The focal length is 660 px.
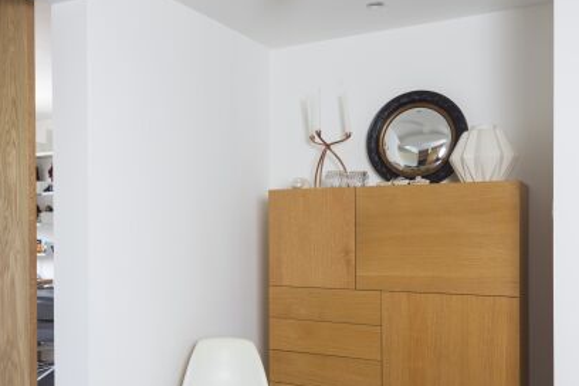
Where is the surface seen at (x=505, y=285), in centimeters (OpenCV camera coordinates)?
(90, 40, 287)

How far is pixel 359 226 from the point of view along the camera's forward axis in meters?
3.19

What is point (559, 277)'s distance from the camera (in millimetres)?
2305

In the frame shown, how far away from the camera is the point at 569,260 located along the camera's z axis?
2299 mm

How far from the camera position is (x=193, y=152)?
316cm

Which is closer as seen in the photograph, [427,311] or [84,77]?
[84,77]

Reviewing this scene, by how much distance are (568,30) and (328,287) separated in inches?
59.8

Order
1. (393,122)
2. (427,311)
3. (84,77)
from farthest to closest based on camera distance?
(393,122), (427,311), (84,77)

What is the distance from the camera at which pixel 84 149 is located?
8.32ft

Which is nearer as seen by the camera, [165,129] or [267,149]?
[165,129]

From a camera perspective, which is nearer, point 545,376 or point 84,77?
point 84,77

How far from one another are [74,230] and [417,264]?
1520 millimetres

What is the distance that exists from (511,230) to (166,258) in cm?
148

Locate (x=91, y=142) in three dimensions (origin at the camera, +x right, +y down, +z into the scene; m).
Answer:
(-0.77, -0.19, 2.54)

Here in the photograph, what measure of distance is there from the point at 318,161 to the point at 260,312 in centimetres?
92

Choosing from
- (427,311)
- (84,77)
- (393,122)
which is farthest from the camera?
(393,122)

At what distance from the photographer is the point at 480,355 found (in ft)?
9.52

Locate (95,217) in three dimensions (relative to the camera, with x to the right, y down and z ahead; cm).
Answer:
(-76, 10, 253)

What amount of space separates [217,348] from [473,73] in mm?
1839

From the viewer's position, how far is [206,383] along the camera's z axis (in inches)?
116

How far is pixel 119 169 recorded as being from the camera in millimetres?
2675

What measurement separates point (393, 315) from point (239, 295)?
2.85ft

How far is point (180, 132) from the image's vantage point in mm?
3077
